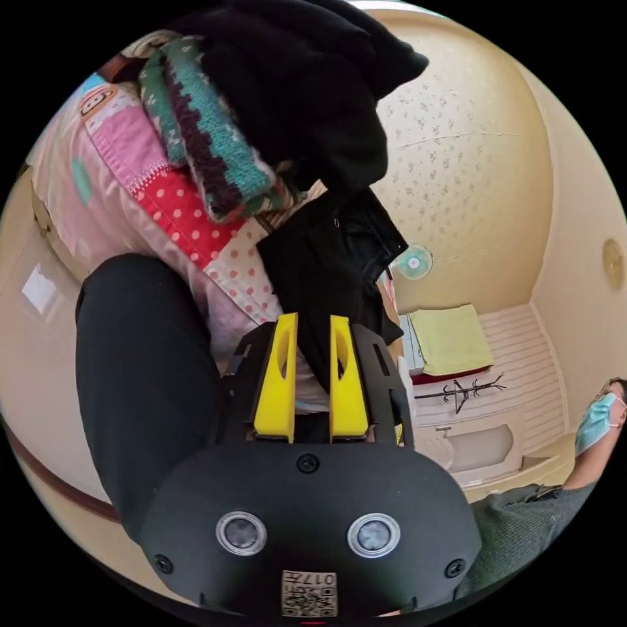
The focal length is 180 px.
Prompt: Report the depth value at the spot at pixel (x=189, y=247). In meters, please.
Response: 0.160 meters

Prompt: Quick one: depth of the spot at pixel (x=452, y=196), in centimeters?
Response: 129.2 centimeters

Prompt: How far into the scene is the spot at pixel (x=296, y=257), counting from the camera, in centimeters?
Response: 25.3 centimeters

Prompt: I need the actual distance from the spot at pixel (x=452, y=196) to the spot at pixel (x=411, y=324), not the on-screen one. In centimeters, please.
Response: 183.1 centimeters

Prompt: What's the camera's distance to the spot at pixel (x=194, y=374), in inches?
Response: 5.6 inches

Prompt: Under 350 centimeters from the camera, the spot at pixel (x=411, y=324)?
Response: yes

